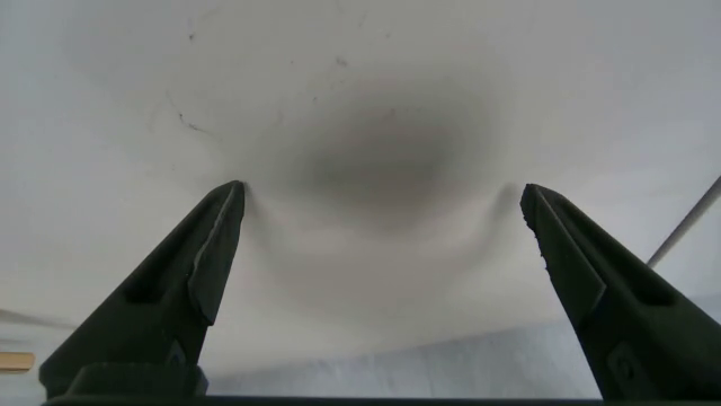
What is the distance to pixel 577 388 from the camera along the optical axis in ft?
1.69
